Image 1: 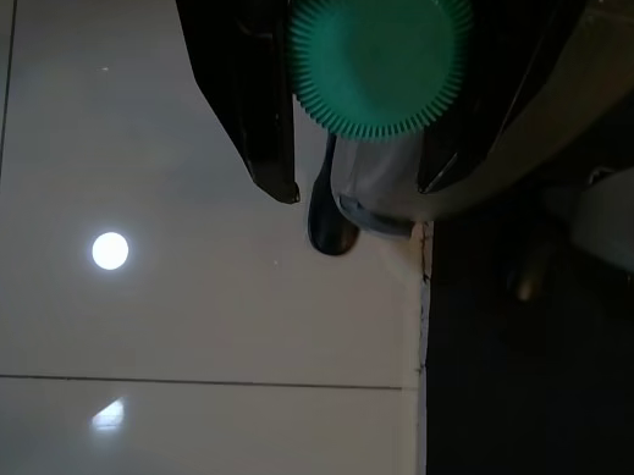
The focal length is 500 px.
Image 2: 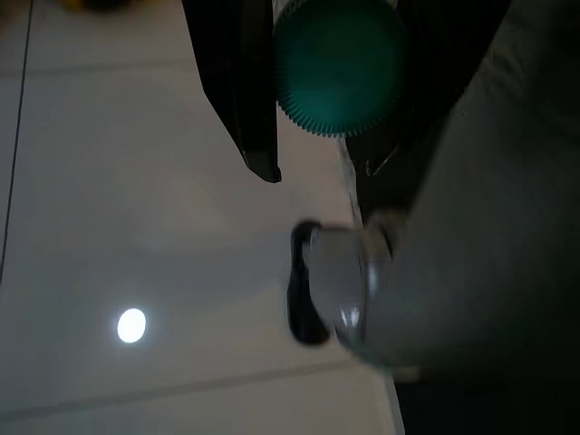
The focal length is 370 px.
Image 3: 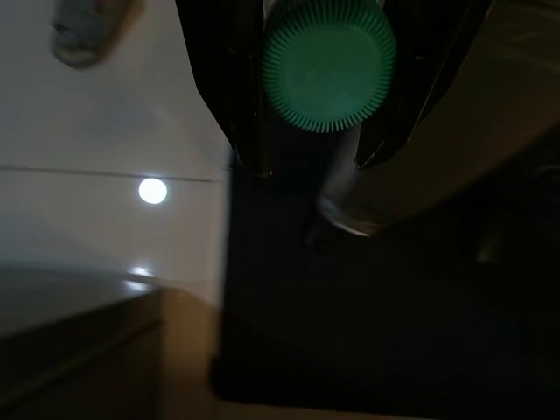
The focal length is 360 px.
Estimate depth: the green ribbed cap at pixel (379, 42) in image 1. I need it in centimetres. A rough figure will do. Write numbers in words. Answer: Eight centimetres
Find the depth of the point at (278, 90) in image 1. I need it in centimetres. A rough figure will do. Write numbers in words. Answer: Eight centimetres
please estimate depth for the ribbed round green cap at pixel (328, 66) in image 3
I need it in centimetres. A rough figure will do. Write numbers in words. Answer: Eight centimetres
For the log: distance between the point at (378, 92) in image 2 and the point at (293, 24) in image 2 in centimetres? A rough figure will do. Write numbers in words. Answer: Two centimetres
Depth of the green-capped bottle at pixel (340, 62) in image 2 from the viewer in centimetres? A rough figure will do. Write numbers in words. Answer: Seven centimetres
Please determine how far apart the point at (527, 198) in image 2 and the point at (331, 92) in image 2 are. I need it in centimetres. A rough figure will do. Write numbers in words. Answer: Six centimetres
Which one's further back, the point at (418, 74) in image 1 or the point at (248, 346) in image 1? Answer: The point at (248, 346) in image 1
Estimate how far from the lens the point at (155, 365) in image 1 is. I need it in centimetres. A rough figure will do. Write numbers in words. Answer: Sixty centimetres
